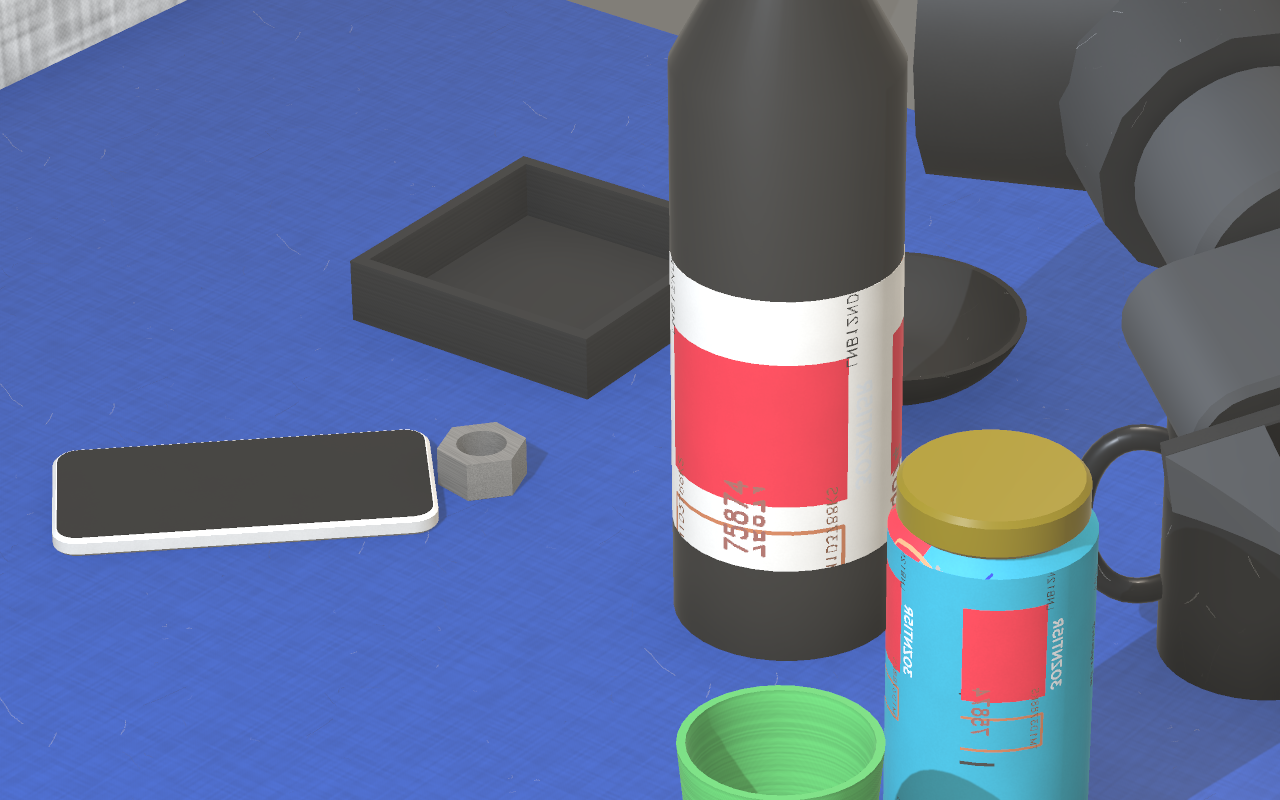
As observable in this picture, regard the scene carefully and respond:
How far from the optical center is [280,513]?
72.79 inches

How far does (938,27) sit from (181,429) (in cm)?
72.6

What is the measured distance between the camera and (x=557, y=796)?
1.685 meters

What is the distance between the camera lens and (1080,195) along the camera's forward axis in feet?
6.910

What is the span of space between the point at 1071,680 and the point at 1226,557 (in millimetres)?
136

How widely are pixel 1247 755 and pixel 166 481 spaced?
46.0cm

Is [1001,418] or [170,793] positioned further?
[1001,418]

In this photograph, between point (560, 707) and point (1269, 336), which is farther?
point (560, 707)

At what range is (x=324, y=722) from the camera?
1730mm

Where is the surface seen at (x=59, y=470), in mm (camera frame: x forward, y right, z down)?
(1882, -237, 29)

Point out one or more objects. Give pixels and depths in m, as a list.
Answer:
- jar (990, 621): 1.572 m
- tray (529, 277): 2.036 m

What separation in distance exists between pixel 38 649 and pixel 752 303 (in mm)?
315

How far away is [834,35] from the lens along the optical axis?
1.653 metres

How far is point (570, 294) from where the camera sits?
79.58 inches

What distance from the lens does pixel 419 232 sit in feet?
6.635

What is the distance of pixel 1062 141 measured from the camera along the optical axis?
4.175 feet

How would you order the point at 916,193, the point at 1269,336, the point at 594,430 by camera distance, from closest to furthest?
the point at 1269,336 → the point at 594,430 → the point at 916,193

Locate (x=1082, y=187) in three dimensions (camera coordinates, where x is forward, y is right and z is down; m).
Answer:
(1.294, 0.124, -0.060)
